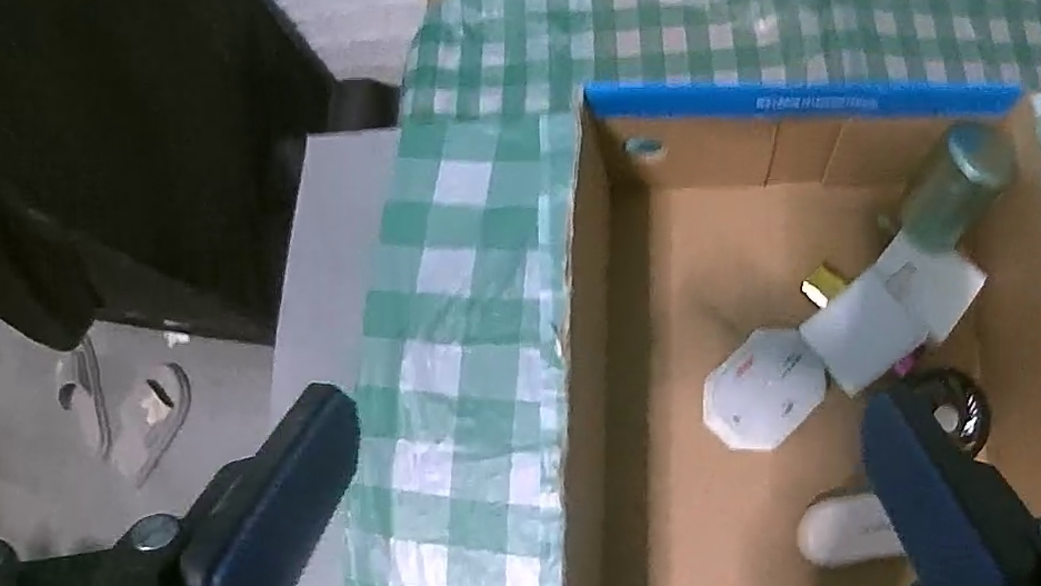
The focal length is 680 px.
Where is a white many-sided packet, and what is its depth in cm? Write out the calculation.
Location: (762, 390)
Edge pixels: (716, 437), (808, 348)
Span in pixels = √((808 - 716)² + (437 - 348)²) = 128 px
Physical span ≈ 6.6 cm
Depth = focal length × physical span / span in pixels = 680 × 6.6 / 128 = 35.1 cm
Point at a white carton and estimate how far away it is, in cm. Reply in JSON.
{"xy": [879, 329], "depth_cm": 31.6}
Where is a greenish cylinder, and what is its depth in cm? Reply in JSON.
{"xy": [962, 182], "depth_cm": 29.6}
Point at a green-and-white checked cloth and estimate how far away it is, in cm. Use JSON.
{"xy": [457, 340], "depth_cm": 38.1}
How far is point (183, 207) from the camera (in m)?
0.73
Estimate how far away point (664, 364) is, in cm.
36.2
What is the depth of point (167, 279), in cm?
69.7
